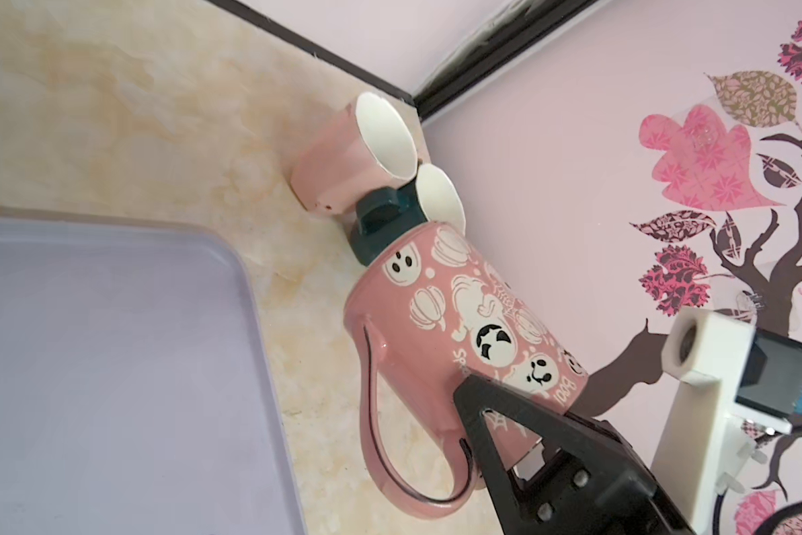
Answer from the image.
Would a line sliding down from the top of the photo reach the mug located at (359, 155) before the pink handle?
yes
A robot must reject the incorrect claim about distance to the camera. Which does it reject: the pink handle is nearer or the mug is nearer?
the mug is nearer
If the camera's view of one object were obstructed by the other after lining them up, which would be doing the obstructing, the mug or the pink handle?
the pink handle
